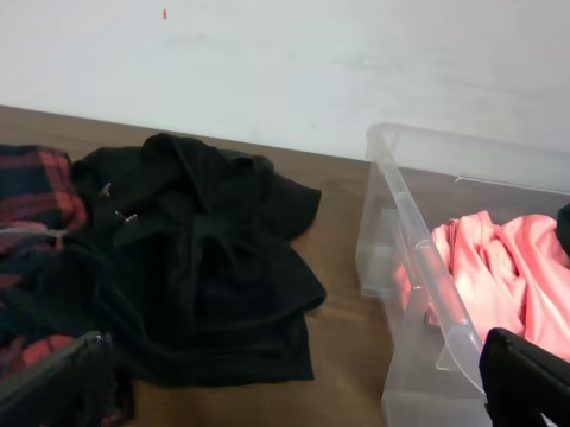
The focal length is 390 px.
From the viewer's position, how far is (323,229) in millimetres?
440

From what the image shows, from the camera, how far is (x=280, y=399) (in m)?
0.26

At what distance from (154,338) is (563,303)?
30.7 cm

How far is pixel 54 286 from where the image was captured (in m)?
0.24

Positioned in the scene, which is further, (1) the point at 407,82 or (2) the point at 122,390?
(1) the point at 407,82

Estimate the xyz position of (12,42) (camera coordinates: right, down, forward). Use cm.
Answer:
(-39.2, -24.7, 55.4)

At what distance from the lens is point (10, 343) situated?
222 mm

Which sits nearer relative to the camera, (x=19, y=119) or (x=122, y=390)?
(x=122, y=390)

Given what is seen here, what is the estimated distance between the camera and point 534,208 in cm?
38.5

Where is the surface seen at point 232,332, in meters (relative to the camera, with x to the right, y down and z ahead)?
(-0.037, 0.083, 0.268)

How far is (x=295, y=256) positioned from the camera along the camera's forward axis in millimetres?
325

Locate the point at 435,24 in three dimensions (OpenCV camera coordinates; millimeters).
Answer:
(199, -251, 505)

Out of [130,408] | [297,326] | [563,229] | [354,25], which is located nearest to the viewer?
[130,408]

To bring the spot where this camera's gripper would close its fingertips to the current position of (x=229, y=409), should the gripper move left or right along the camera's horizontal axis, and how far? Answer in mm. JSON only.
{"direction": "left", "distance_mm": 36}

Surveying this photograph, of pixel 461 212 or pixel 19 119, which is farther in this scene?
pixel 19 119

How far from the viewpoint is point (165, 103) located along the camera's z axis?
590 millimetres

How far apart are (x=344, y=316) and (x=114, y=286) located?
0.19 m

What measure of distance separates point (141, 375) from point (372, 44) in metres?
0.48

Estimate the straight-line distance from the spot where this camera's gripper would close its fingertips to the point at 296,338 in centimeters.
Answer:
19.9

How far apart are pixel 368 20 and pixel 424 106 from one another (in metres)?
0.15

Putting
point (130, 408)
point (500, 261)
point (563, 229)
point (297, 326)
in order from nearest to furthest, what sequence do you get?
point (130, 408) → point (297, 326) → point (500, 261) → point (563, 229)

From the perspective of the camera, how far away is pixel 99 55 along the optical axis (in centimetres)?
55.6

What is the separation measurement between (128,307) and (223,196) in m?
0.13

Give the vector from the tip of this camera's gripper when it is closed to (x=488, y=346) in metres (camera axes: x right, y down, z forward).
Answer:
(0.050, -0.001, -0.001)

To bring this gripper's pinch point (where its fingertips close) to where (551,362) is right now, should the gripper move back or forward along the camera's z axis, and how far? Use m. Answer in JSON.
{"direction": "back", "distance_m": 0.020}

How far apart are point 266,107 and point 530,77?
1.236ft

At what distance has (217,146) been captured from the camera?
0.59 meters
